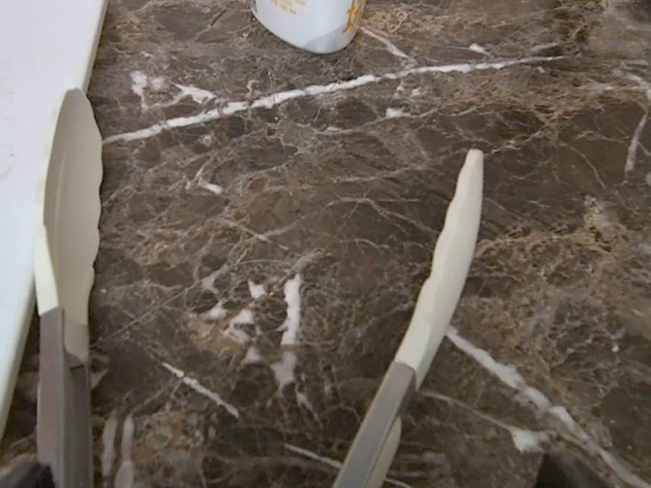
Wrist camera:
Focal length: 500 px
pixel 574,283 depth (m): 0.20
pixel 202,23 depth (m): 0.26
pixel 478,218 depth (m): 0.20
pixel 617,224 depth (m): 0.21
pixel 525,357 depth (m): 0.18
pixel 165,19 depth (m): 0.26
